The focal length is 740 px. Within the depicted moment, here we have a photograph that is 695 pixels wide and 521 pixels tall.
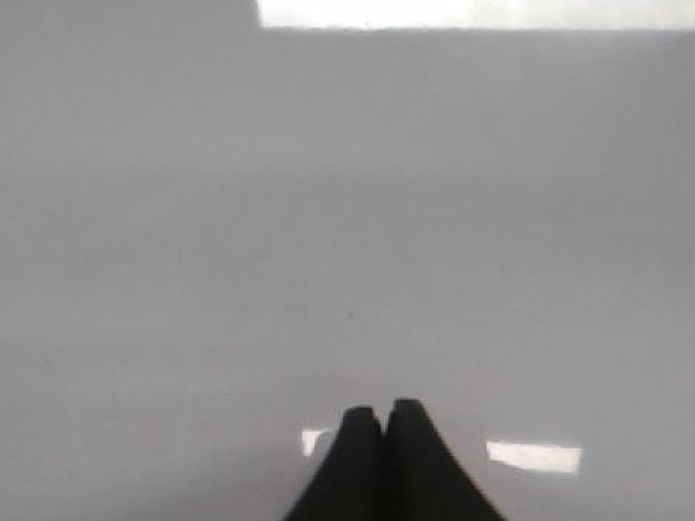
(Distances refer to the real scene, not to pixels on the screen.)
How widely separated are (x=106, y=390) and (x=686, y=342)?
133 millimetres

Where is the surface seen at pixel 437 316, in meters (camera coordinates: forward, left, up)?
(0.169, -0.021, -0.013)

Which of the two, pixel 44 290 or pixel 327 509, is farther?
pixel 44 290

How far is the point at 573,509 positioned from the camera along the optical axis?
0.166 m

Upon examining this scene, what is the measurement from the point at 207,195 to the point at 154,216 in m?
0.013

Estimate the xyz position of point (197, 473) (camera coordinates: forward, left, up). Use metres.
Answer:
(0.171, 0.034, -0.048)

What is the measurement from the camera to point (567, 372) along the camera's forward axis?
167 millimetres

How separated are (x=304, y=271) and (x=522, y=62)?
0.230 ft

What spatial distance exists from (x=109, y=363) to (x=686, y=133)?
143 millimetres

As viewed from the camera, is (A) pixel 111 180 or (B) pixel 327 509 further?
(A) pixel 111 180

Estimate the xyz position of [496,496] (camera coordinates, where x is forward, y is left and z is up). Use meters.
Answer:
(0.167, -0.034, -0.053)

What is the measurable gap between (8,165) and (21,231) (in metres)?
0.016

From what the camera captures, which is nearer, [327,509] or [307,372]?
[327,509]

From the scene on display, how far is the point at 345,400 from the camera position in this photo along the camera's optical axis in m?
0.170

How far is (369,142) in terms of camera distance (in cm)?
17.2

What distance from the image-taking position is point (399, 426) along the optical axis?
0.342 ft

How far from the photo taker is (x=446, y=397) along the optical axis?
16.8 cm

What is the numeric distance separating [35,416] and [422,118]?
0.111 m

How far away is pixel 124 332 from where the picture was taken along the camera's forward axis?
6.83 inches

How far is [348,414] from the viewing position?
0.362 feet

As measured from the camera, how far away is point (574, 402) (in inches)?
6.56
